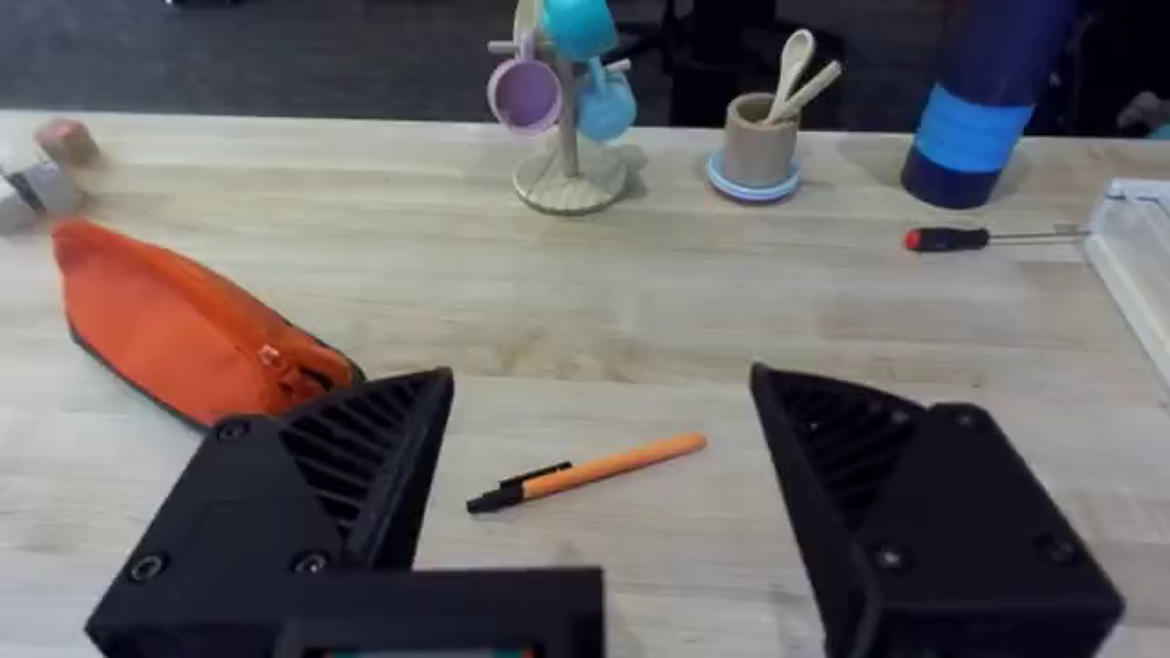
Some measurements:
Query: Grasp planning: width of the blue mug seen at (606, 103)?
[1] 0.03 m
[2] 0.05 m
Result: 2
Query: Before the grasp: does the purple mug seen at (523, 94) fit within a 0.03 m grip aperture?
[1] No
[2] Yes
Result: 1
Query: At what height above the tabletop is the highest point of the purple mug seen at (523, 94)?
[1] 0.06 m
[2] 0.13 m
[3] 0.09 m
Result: 2
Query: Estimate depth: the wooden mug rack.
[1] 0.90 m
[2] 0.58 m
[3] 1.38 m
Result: 2
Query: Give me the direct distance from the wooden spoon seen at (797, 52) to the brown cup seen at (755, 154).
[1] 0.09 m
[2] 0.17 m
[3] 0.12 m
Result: 1
